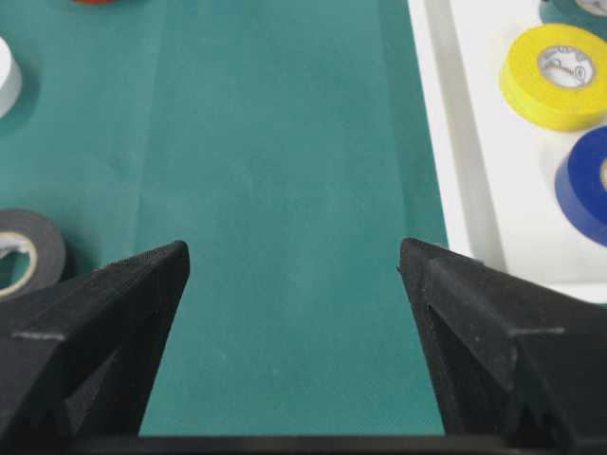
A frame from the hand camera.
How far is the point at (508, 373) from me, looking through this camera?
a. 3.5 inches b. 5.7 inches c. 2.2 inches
a

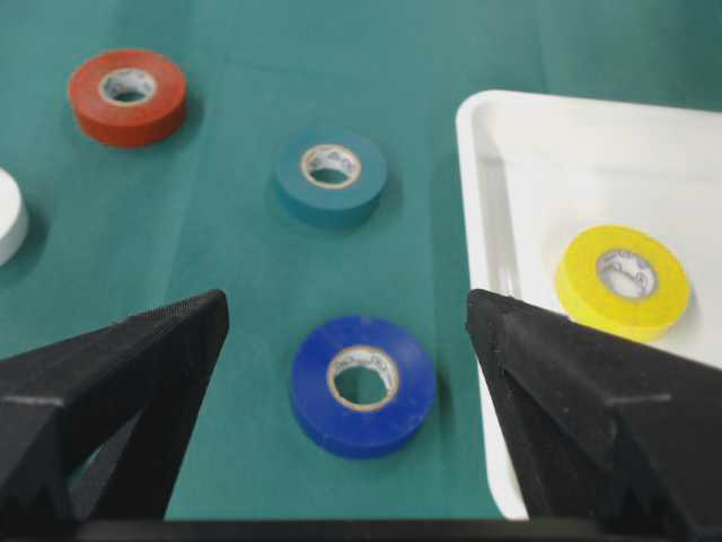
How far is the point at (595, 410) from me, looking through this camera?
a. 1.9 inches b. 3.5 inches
b

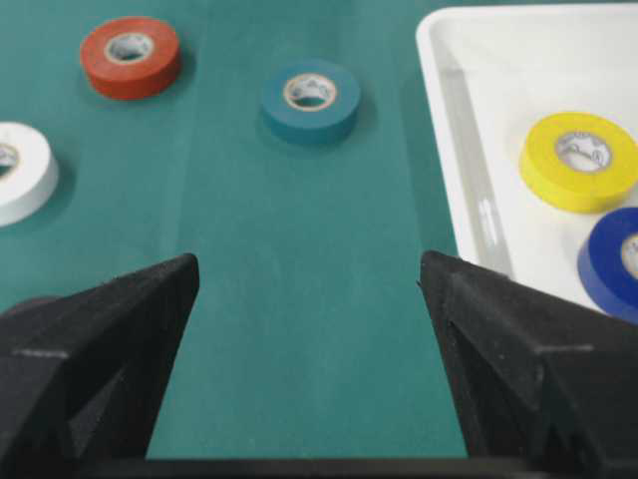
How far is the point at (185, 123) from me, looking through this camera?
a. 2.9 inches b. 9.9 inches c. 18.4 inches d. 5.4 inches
c

